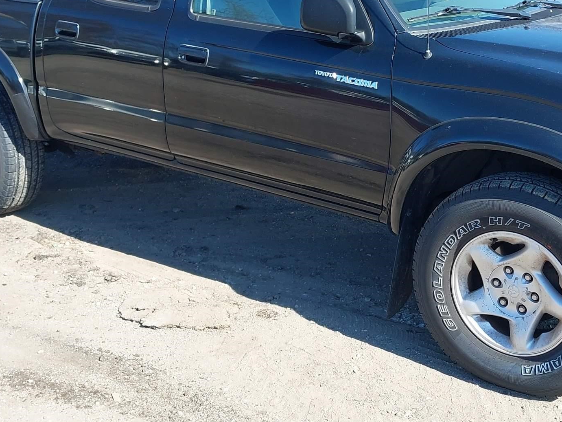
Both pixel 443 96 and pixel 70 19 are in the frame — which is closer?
pixel 443 96

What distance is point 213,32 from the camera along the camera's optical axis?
416cm

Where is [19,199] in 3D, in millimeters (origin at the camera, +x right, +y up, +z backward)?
(-1585, 75, -5519)

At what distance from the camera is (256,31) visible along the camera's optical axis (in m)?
4.02

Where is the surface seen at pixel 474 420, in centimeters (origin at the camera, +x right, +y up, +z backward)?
(74, -80, -342)

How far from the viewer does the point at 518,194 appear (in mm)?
3324

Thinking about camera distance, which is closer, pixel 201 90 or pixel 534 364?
pixel 534 364

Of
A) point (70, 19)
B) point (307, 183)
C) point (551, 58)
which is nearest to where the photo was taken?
point (551, 58)

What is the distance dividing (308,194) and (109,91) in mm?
1288

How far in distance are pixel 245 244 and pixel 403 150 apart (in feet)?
5.80

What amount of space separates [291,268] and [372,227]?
2.60ft

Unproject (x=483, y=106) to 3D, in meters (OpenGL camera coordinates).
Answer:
(0.79, 0.40, -3.36)

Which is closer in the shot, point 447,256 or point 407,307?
point 447,256

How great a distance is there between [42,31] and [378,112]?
2.21 meters

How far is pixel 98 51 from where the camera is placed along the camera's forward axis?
15.2 feet

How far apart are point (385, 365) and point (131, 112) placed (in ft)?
6.07

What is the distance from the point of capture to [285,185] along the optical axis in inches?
163

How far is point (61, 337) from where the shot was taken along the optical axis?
4.18m

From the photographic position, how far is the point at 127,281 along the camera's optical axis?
474cm

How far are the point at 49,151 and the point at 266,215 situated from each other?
1.49 meters

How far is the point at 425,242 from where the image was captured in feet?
11.8

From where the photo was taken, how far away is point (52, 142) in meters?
5.47

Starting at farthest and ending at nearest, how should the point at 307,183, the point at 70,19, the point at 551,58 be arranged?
1. the point at 70,19
2. the point at 307,183
3. the point at 551,58
